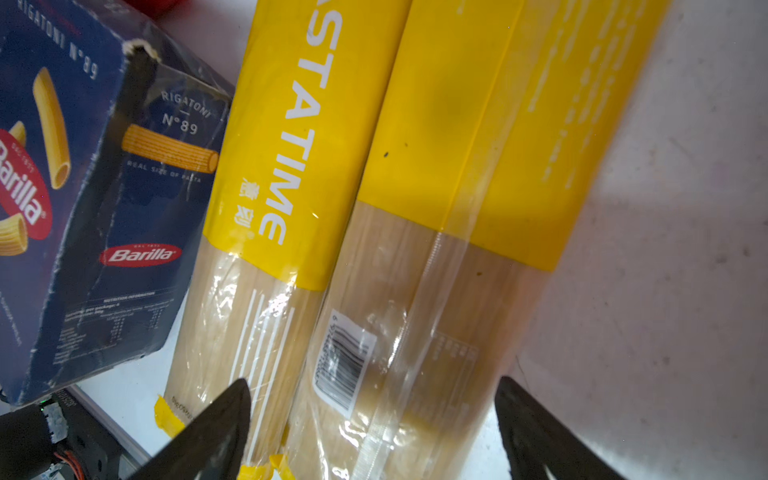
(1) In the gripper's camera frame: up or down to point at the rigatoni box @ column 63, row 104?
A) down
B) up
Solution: B
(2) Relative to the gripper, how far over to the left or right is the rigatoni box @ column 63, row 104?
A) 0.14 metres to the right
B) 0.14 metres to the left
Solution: B
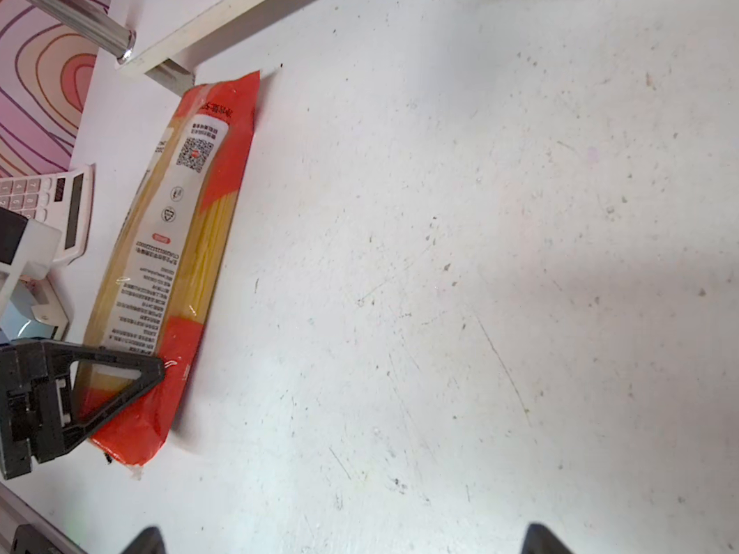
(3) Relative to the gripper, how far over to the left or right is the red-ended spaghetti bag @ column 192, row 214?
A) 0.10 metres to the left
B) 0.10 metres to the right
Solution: A
